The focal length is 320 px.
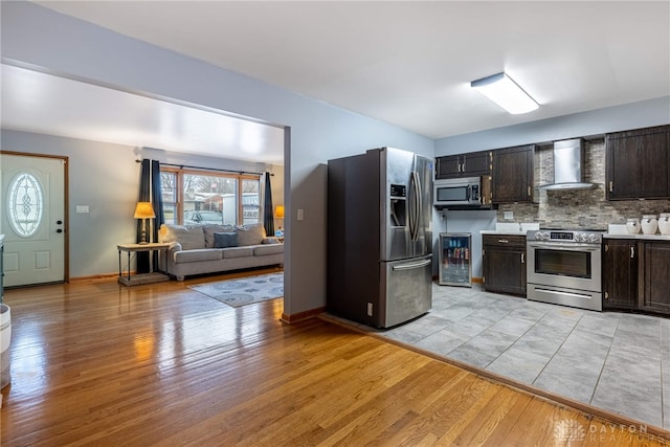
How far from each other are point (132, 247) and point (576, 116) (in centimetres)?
711

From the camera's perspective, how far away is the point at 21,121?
4621mm

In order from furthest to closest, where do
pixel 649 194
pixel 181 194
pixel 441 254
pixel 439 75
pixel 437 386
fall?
pixel 181 194 → pixel 441 254 → pixel 649 194 → pixel 439 75 → pixel 437 386

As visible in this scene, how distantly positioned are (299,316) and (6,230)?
509cm

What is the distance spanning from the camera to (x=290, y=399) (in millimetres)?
2039

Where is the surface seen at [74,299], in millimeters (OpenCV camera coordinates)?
(-3580, 1052, 4371)

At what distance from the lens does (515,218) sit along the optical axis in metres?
5.01

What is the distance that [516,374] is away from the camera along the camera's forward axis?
2330 millimetres

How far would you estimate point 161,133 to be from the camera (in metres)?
5.30

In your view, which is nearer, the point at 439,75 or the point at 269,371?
the point at 269,371

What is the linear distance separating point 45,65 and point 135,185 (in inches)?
185

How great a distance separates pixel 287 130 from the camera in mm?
3506

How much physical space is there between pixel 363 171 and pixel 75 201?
5.37 meters

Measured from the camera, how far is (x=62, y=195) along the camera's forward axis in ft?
18.0

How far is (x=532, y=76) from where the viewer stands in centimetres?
315

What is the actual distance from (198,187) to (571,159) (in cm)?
703

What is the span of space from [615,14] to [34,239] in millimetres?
7728

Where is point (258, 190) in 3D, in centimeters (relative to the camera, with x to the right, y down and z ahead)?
(-202, -88, 833)

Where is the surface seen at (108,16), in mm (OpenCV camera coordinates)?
(-1561, -1427, 2188)

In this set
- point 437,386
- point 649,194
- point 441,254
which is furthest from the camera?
point 441,254

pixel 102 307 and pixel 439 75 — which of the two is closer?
pixel 439 75

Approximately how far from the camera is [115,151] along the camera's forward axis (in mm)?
6047

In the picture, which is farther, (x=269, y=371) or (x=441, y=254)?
(x=441, y=254)
